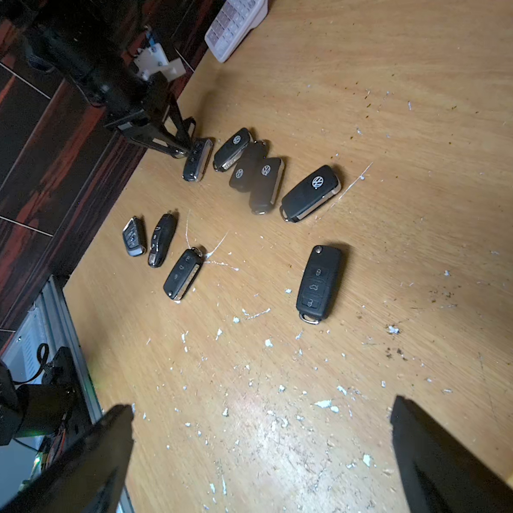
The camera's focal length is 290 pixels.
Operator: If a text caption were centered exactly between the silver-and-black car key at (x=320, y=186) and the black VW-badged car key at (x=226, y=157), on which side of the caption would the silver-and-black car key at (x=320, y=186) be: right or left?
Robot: right
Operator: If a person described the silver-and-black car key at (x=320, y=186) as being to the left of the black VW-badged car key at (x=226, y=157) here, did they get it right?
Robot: no
